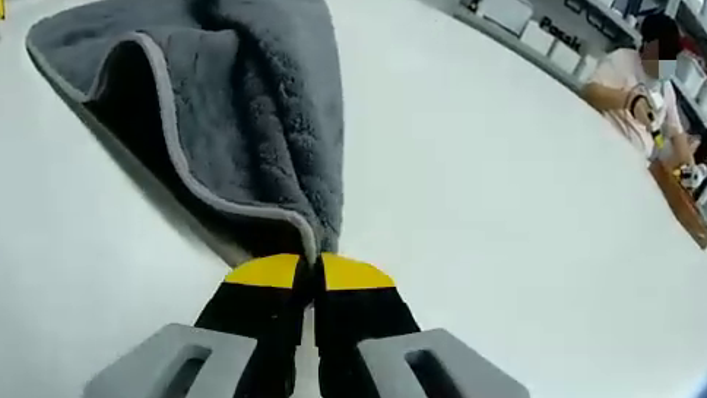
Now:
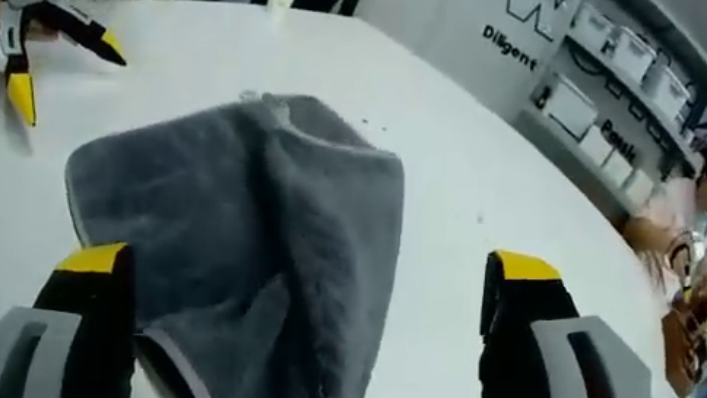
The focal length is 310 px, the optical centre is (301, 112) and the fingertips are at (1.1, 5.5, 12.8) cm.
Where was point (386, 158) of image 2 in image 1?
out of view
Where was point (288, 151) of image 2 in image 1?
out of view
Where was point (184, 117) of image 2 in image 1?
out of view
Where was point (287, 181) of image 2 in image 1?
out of view
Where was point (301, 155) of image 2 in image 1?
out of view
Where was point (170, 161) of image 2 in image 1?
[116, 13]
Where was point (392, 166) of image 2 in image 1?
out of view
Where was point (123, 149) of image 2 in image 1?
[75, 14]
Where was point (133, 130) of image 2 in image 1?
[83, 5]
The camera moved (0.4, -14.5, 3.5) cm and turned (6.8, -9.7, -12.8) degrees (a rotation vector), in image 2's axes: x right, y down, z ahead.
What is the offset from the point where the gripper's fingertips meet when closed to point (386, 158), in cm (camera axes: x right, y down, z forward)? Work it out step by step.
Match in image 1: out of view, so can't triangulate
Depth by eye ≈ 33.5 cm
Right of the camera ≈ 9.5 cm
Down from the camera ≈ 5.2 cm
From the fingertips = (right, down, depth) − fingertips = (9.5, 5.2, 33.5) − (1.1, 5.5, 12.8) = (8.4, -0.3, 20.7) cm
Between the fingers? no
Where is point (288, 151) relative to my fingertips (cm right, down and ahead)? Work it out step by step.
Match in image 1: out of view, so can't triangulate
Depth by eye ≈ 28.2 cm
Right of the camera = (x − centre x) × depth / focal length = (288 − 301) × 28.2 / 310 = -1.2 cm
Down from the camera = (y − centre y) × depth / focal length = (151 − 112) × 28.2 / 310 = 3.5 cm
From the fingertips = (right, down, depth) − fingertips = (-1.2, 3.5, 28.2) − (1.1, 5.5, 12.8) = (-2.3, -2.0, 15.4) cm
Between the fingers? no
